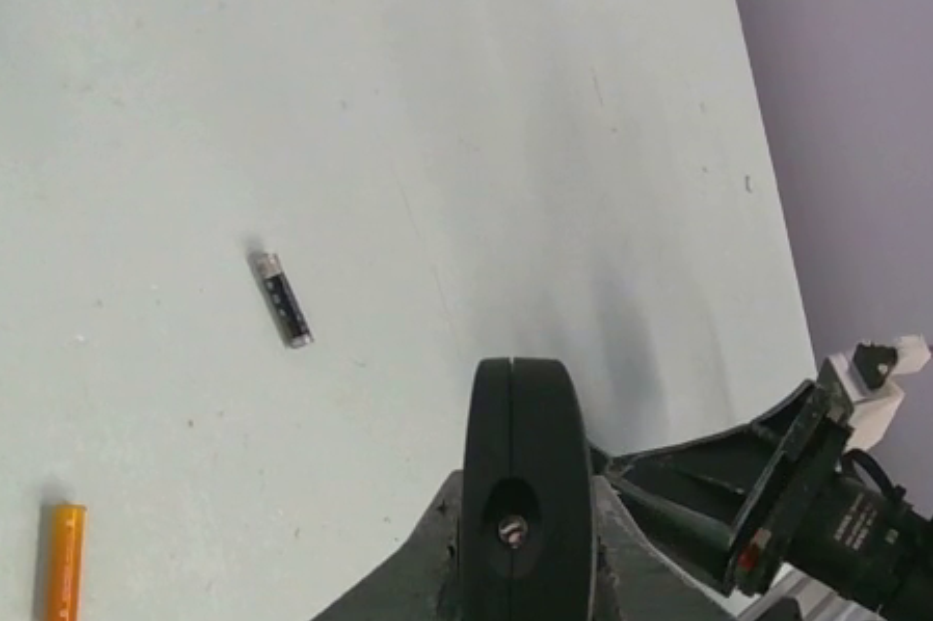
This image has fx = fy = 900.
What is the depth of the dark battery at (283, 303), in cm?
39.1
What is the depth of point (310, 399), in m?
0.403
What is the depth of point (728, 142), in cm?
73.8
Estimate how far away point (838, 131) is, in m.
0.805
